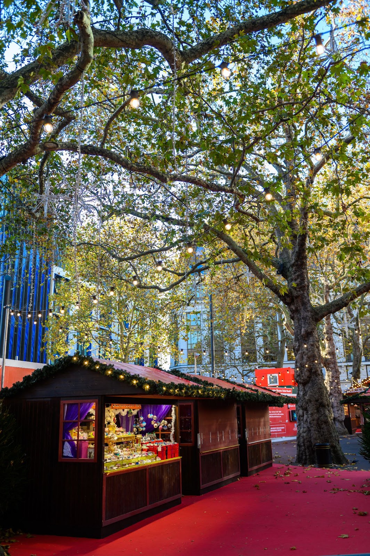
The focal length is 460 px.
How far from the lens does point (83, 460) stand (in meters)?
7.84

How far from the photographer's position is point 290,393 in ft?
90.2

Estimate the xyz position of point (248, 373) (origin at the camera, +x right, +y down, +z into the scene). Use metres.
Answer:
(5.57, 8.30, 40.38)

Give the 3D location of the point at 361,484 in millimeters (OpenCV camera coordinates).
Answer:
(4182, 4890, 10969)

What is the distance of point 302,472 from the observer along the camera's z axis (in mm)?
13648

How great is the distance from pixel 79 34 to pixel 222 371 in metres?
36.7

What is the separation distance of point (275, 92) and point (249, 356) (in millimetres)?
32474

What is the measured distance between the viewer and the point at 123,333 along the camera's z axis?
27.2 meters

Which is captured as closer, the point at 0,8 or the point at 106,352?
the point at 0,8

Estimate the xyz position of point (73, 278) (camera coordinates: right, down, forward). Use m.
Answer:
(-5.87, 0.03, 24.31)

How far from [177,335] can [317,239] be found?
1700 centimetres

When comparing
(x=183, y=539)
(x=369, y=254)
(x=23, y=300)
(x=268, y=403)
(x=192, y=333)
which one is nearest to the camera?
(x=183, y=539)

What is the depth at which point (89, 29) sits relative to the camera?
17.8ft

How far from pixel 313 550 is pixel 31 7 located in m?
7.58

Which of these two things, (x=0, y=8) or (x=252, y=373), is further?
(x=252, y=373)

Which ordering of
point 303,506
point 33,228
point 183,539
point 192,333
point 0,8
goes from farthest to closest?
point 192,333, point 33,228, point 303,506, point 183,539, point 0,8

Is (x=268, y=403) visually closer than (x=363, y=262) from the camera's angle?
No

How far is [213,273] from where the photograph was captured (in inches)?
605

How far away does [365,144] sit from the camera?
1268 cm

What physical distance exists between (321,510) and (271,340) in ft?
98.4

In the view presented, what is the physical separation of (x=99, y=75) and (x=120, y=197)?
4314 mm

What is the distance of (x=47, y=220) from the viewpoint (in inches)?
449

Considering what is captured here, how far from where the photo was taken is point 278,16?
22.5 ft
